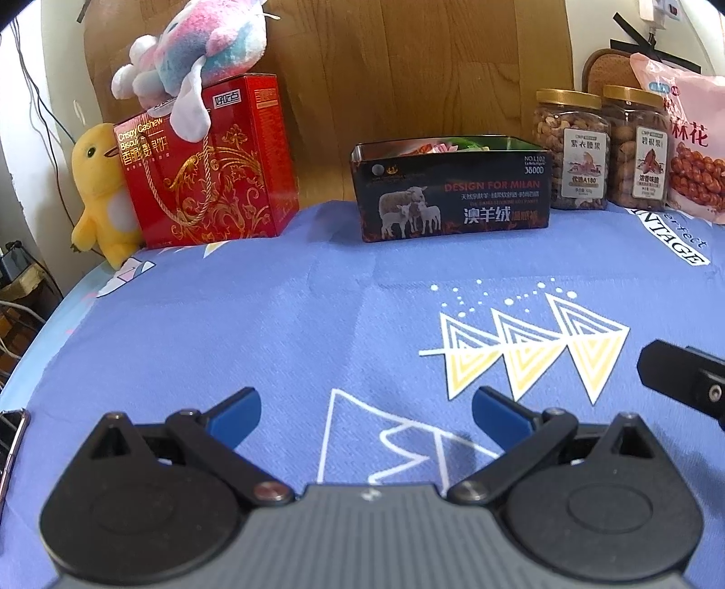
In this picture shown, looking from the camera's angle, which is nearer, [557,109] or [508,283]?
[508,283]

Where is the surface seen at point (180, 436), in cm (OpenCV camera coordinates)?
(-5.1, 3.3, 7.6)

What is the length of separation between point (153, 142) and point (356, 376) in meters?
0.373

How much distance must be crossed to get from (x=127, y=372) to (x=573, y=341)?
33.4 centimetres

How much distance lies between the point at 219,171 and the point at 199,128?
2.58 inches

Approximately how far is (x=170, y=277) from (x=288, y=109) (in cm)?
28.0

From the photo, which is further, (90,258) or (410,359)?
(90,258)

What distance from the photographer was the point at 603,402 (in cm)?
15.2

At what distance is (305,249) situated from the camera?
1.081 feet

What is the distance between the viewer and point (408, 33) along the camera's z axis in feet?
1.076

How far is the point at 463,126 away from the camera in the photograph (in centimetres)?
41.3

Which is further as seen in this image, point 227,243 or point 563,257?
point 227,243

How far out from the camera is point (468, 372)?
7.41 inches

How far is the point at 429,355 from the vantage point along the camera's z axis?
0.664ft

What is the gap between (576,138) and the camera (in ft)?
1.020

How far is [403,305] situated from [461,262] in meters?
0.076

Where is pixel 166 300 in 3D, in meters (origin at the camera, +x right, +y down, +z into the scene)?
(-0.205, -0.011, 0.296)

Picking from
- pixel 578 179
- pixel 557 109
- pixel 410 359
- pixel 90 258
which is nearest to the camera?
pixel 410 359

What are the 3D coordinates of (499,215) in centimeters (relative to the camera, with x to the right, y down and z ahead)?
(13.0, -9.8, 31.8)

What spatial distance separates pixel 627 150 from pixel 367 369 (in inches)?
16.60

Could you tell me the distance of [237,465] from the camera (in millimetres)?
67

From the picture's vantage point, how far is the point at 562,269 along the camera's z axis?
25.2 cm

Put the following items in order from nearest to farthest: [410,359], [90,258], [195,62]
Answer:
[410,359] < [195,62] < [90,258]
